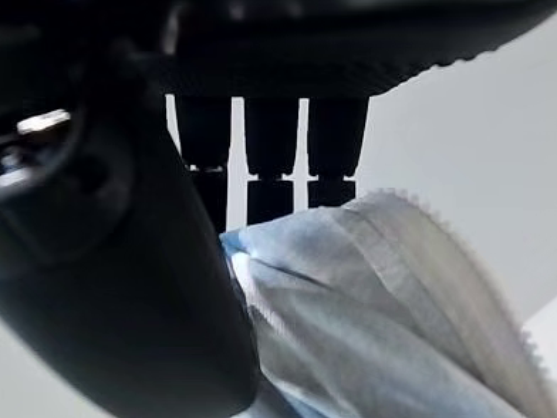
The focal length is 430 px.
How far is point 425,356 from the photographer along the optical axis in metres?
0.093

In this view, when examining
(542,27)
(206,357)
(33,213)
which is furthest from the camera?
(542,27)

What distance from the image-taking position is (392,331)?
9.5 centimetres

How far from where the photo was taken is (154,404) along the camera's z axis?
0.081m

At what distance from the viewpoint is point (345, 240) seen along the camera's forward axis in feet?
0.327

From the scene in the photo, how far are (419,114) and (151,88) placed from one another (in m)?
0.529

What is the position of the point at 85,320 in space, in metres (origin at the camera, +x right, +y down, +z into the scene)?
(-0.032, 0.018, 0.068)

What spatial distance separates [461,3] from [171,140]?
4.6 cm

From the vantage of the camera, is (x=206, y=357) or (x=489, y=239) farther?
(x=489, y=239)

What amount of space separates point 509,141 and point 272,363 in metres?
0.518

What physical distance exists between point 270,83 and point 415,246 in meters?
0.049

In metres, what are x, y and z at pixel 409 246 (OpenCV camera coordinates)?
(0.029, 0.009, 0.098)

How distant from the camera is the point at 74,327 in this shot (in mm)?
68

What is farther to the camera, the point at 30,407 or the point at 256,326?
the point at 30,407

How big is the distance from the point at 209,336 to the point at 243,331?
0.034 feet

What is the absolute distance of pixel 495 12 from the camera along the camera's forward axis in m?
0.068

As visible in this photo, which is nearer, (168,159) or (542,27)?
(168,159)

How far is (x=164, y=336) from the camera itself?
0.073 metres

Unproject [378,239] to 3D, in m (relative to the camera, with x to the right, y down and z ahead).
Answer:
(0.022, 0.007, 0.099)

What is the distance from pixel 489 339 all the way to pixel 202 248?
6.9 cm

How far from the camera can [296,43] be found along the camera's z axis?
63mm

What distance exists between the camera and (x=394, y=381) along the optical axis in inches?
3.64

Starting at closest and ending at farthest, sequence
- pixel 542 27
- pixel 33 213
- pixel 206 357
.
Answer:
pixel 33 213, pixel 206 357, pixel 542 27
